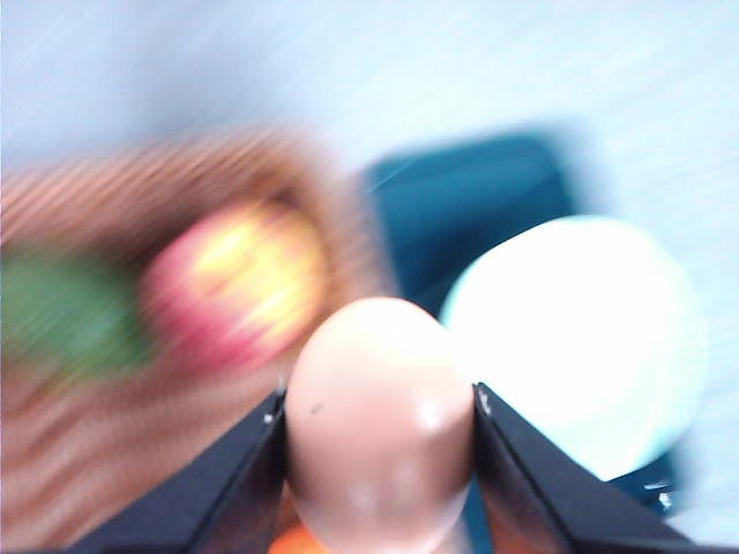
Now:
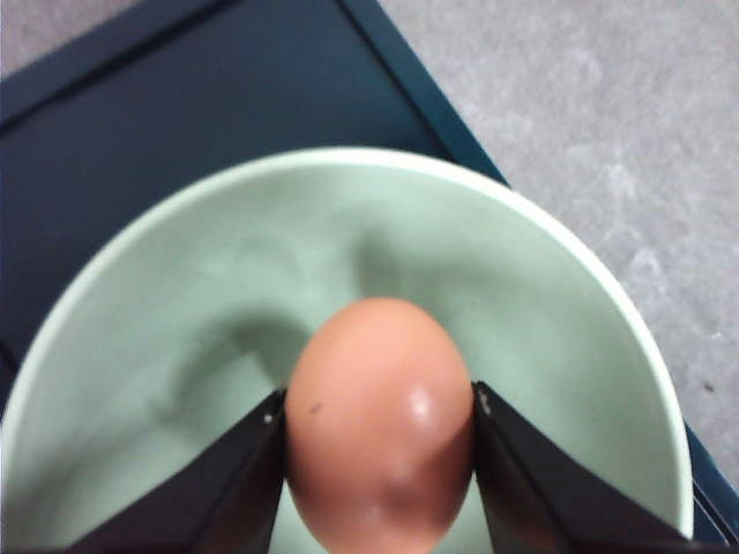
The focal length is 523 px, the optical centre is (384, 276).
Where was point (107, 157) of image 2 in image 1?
[449, 202]
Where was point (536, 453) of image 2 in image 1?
on the gripper
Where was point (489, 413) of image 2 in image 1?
on the gripper
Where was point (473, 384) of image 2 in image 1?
on the gripper
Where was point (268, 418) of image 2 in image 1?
on the gripper
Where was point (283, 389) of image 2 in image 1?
on the gripper
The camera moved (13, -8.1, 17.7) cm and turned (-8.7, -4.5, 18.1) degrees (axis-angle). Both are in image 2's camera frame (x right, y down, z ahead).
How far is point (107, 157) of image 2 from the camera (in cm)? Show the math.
Match in image 1: (449, 202)
Lens distortion: small
Without the rotation = (449, 202) rotated by (8.7, 4.5, -18.1) degrees = (453, 94)
Shift in x = 453 - 107 = 346 px
Pixels from centre = 453 - 384 = 69 px
Depth = (focal length * move right - pixels from centre * move ahead) / shift = (523 * 13 - 69 * 17.7) / 346 = (6799 - 1221.3) / 346 = 5577.7 / 346 = 16.1 cm
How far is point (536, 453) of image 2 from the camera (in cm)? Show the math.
Match in image 1: it moves with the camera, so can't triangulate
Depth by eye ≈ 9.3 cm
